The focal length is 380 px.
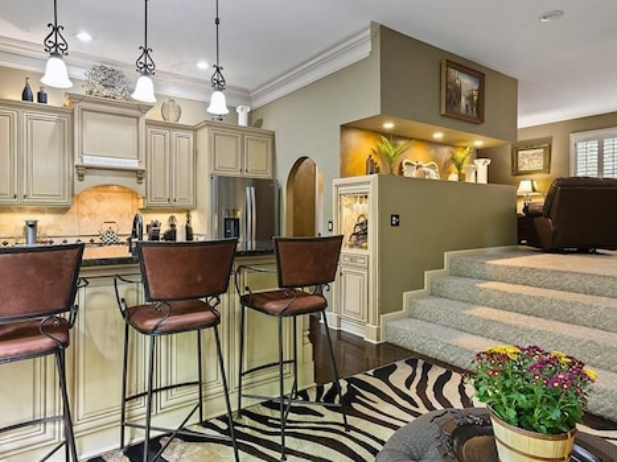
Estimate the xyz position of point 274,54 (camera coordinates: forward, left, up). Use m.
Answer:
(4.47, 0.42, 2.13)

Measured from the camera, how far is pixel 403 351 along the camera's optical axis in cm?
372

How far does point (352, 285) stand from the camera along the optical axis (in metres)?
4.29

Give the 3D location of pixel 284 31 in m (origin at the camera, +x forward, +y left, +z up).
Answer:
(3.90, 0.25, 2.10)

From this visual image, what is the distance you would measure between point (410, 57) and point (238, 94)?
2.71 m

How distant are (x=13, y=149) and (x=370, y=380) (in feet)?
14.0

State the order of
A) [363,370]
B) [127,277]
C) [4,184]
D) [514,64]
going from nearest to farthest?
[127,277], [363,370], [4,184], [514,64]

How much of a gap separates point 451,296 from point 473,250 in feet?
3.27

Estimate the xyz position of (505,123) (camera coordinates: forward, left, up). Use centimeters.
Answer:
(538, -276, 152)

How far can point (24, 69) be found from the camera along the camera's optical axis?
4.18m

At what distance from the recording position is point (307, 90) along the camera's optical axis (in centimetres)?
491

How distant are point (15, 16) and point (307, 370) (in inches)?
167

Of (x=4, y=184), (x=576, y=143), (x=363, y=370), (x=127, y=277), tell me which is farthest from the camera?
(x=576, y=143)

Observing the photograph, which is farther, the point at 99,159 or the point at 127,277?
the point at 99,159

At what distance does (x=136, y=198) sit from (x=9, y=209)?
1361 mm

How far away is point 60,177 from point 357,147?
348cm

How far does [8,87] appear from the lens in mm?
4109

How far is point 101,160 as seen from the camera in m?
4.31

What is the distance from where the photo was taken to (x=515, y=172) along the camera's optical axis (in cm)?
842

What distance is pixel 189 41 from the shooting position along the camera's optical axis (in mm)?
4105

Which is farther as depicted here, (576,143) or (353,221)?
(576,143)

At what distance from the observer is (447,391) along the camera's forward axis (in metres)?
2.84

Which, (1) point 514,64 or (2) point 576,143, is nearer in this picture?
(1) point 514,64
